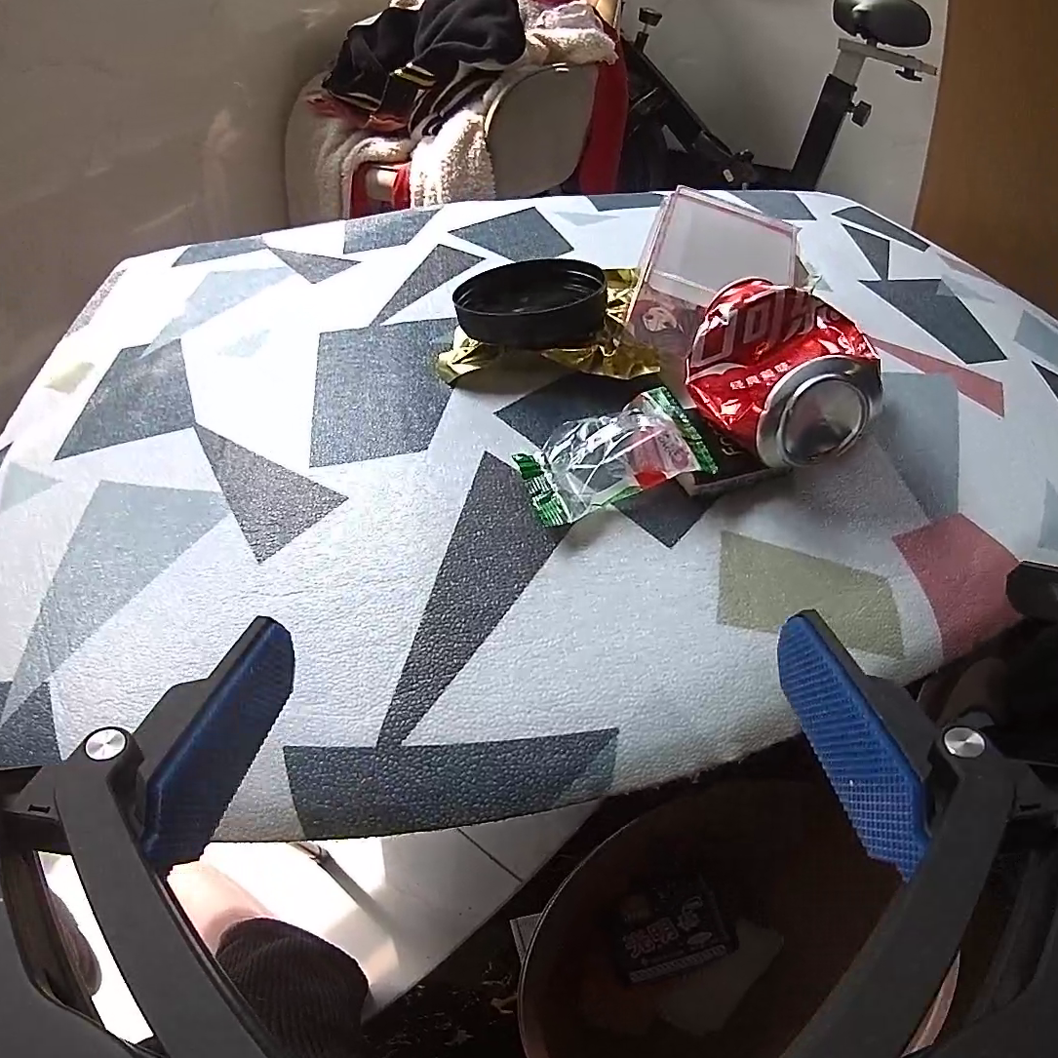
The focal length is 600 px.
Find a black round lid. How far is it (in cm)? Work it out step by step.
Position in the image: (565, 314)
Opposite edges: (457, 316), (606, 295)
Apparent size = sqrt((606 - 457)^2 + (316 - 295)^2) = 150 px
Real size: about 8.4 cm
Distance from the camera = focal length * real size / apparent size = 600 * 8.4 / 150 = 33.6 cm
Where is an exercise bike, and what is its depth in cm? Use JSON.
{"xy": [668, 146], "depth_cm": 126.1}
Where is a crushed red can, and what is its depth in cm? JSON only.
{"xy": [765, 349], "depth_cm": 29.2}
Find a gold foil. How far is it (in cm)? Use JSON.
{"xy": [613, 354], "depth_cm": 34.2}
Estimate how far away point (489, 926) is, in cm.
48.0
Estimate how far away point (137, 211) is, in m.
0.937
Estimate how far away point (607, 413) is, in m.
0.324
